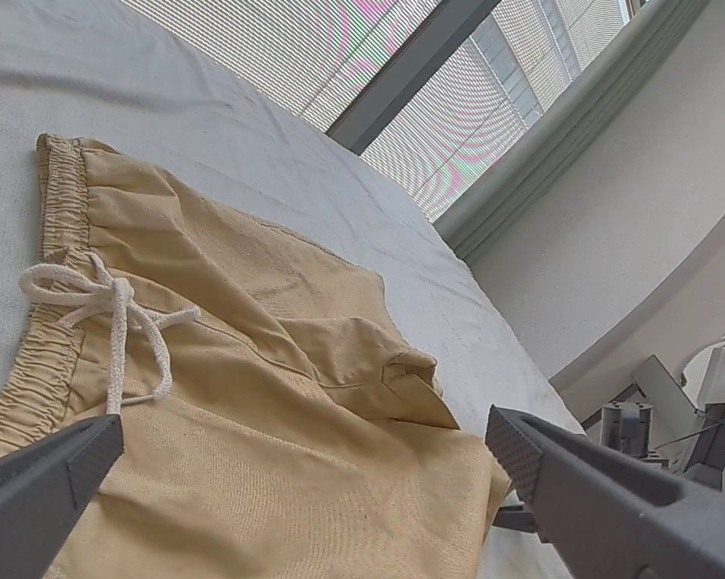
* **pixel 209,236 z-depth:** 12.7 inches
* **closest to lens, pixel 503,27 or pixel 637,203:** pixel 503,27
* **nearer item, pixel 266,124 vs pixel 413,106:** pixel 266,124
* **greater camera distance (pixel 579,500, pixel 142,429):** pixel 142,429
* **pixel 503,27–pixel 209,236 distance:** 59.7 inches
